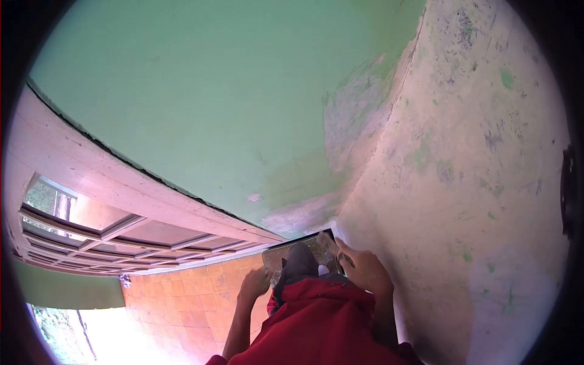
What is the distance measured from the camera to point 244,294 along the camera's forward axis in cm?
39.8

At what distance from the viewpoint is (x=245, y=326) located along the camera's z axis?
362 millimetres

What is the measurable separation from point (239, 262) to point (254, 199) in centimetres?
151.4

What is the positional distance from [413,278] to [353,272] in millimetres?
132

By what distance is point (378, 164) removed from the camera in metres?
0.310

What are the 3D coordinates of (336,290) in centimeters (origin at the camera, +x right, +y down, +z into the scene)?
(12.8, 27.3, 45.3)

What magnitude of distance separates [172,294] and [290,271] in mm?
1823

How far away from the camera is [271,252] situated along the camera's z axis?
1.359 metres

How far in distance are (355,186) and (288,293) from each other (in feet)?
1.156

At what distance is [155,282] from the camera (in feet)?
5.202

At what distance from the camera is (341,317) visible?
31.1 centimetres

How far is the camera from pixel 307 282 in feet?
1.714

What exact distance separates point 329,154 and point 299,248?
665mm

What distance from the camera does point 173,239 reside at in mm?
544

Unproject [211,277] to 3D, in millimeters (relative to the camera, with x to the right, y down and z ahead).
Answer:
(-791, 858, 1616)

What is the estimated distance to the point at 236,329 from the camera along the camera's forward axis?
1.136 ft

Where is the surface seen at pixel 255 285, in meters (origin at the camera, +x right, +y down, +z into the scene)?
(-0.088, 0.234, 0.421)
